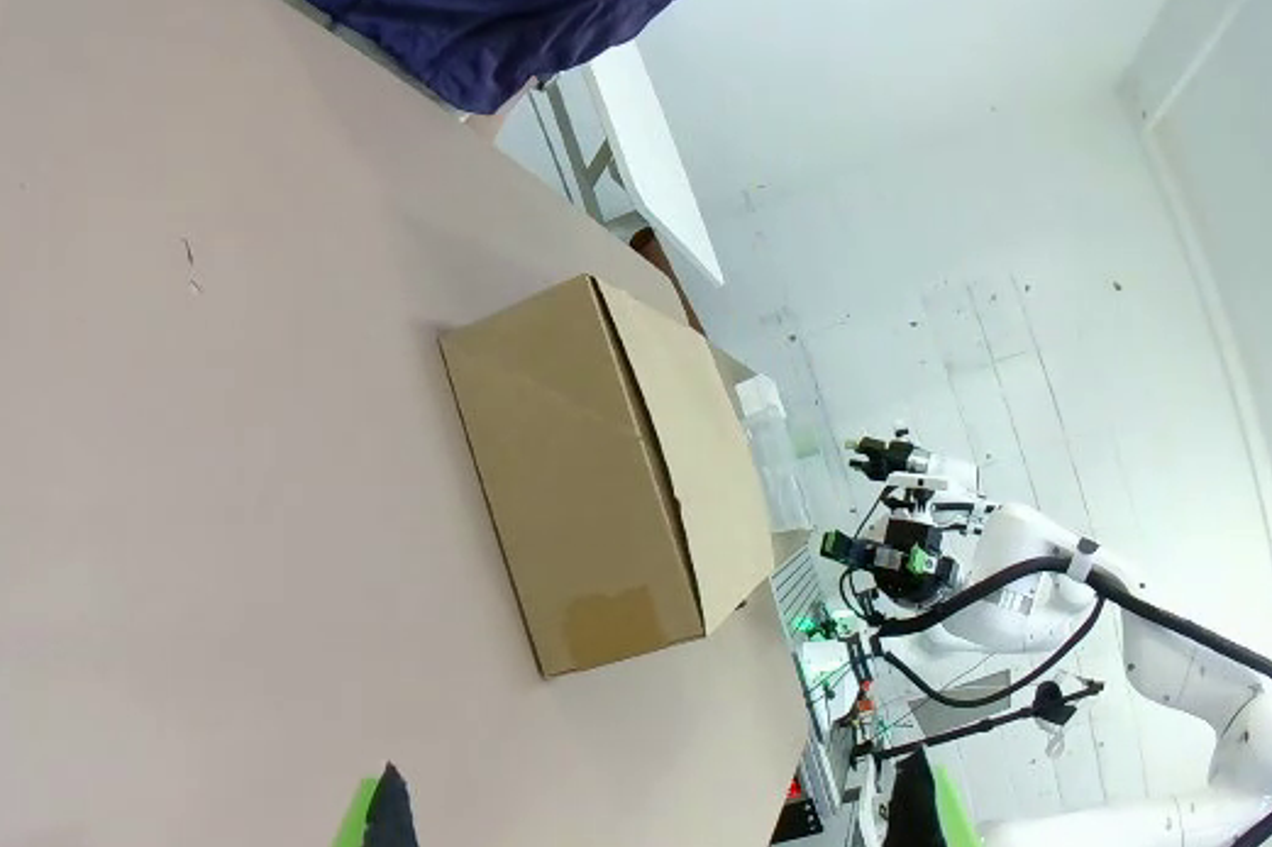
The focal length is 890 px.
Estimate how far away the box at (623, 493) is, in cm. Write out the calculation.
Physical size: about 17.2 cm
Opposite edges: (559, 286), (670, 643)
Apparent size = sqrt((670 - 559)^2 + (643 - 286)^2) = 374 px
Distance = focal length * physical size / apparent size = 890 * 17.2 / 374 = 40.9 cm
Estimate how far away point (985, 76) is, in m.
2.663
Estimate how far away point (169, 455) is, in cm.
24.5
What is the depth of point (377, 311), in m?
0.388
